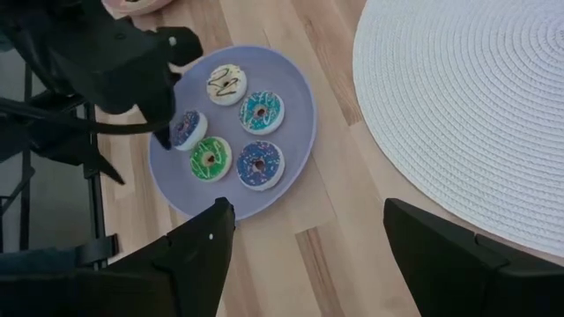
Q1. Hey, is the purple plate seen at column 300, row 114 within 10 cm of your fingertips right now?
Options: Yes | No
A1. No

